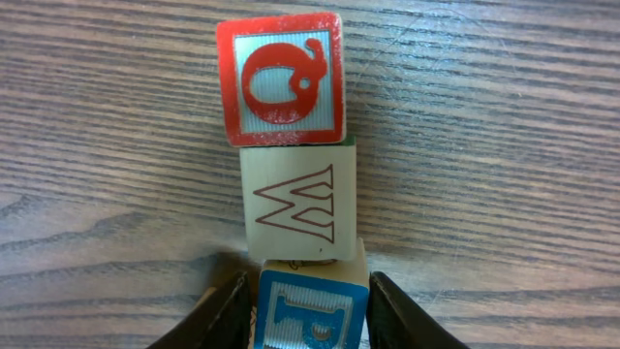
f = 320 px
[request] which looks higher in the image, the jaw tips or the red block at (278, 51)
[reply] the red block at (278, 51)
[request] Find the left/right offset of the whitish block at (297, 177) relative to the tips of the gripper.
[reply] 2 millimetres to the left
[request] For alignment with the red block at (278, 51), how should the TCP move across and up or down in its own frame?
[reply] 6 millimetres to the left, 66 millimetres up
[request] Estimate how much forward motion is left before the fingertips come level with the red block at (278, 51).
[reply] approx. 6 millimetres
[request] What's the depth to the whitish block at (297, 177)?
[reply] approx. 79 millimetres
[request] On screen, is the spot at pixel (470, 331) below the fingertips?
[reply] yes
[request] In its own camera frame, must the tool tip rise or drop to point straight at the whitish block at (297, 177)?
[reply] up
